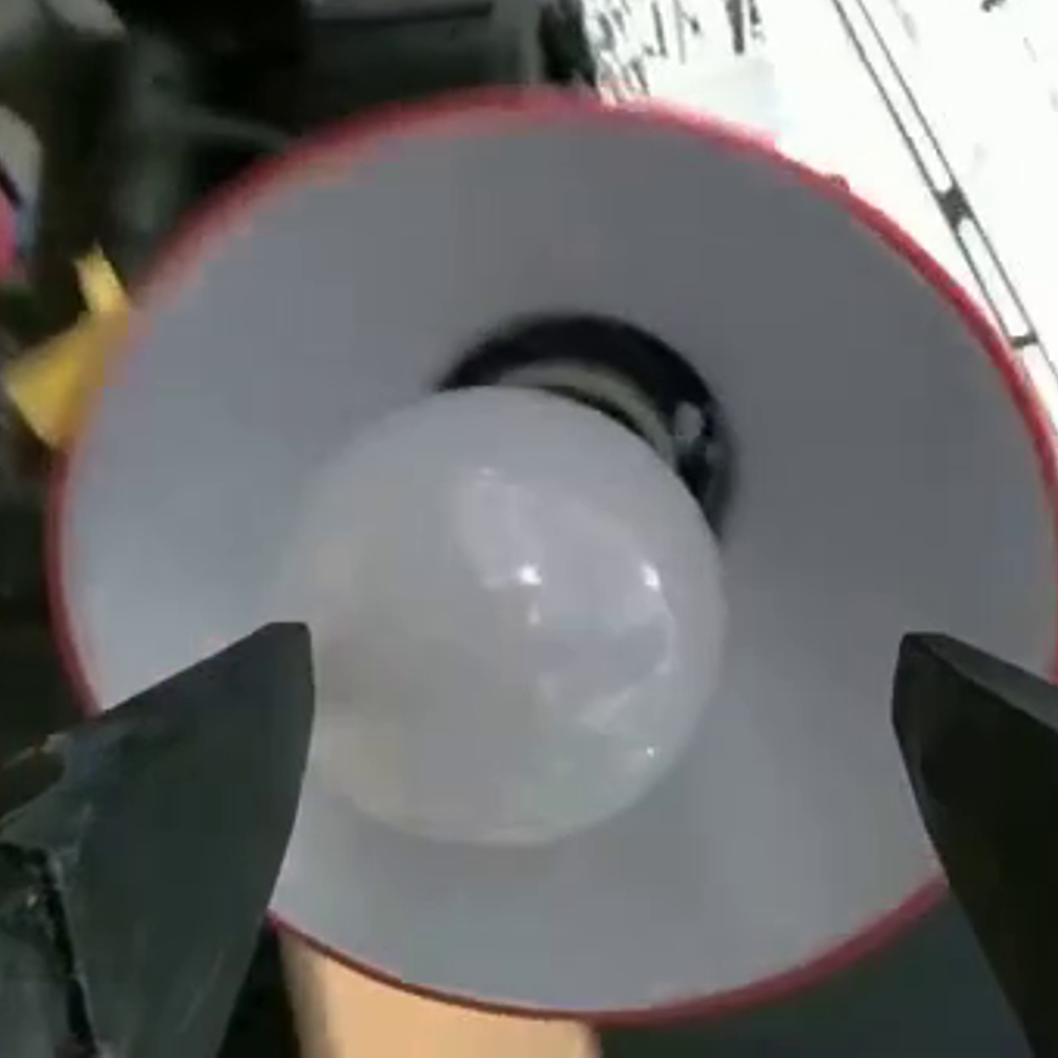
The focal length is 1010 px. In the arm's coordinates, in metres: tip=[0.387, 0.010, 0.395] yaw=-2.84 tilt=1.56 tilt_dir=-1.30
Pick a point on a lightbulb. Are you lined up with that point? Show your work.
Lightbulb: at (502, 655)
Spot straight below the gripper: left of the picture
Error right in the picture ≈ -0.002 m
Error up in the picture ≈ 0.009 m
Picture right, in the arm's axes = (cos(yaw), sin(yaw)) = (cos(-2.84), sin(-2.84)) = (-0.955, -0.297)
Picture up, in the arm's axes = (-sin(yaw), cos(yaw)) = (0.297, -0.955)
Move = error right * picture right + error up * picture up = -0.002 * (-0.955, -0.297) + 0.009 * (0.297, -0.955) = (0.005, -0.008) m
Goal = tip + move = (0.387, 0.010) + (0.005, -0.008) = (0.392, 0.002) m
Distance to move = sqrt(0.005^2 + (-0.008)^2) = 0.009 m
Lined up (within 0.02 m)? 0.009 < 0.02, so yes
